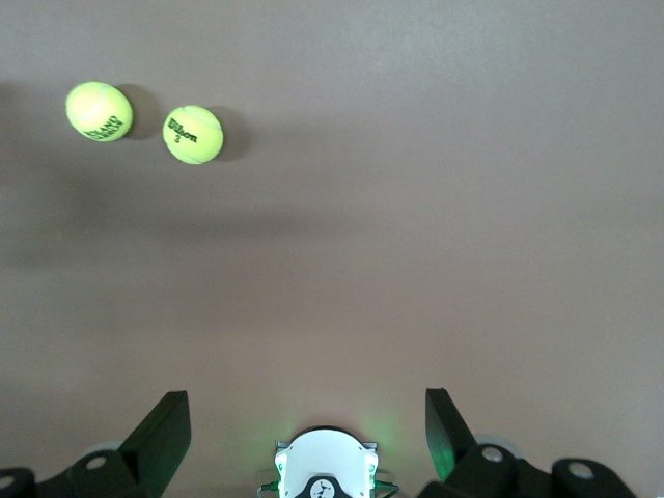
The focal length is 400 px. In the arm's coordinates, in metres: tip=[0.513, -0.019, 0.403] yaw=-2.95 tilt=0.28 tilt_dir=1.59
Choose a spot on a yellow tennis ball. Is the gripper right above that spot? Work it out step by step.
Yellow tennis ball: pixel (100, 113)
Where the gripper would land: (337, 179)
Offset right in the image ~ -0.271 m
Offset up in the image ~ 0.091 m
Image right, in the arm's axes = (cos(yaw), sin(yaw)) = (cos(-2.95), sin(-2.95)) = (-0.982, -0.190)
Image up, in the arm's axes = (-sin(yaw), cos(yaw)) = (0.190, -0.982)
Move = offset right * image right + offset up * image up = -0.271 * (-0.982, -0.190) + 0.091 * (0.190, -0.982) = (0.283, -0.038) m
Goal = tip + move = (0.513, -0.019) + (0.283, -0.038) = (0.796, -0.057) m
Distance to move = sqrt(0.283**2 + (-0.038)**2) = 0.286 m
Lined up (within 0.02 m)? 0.286 >= 0.02, so no
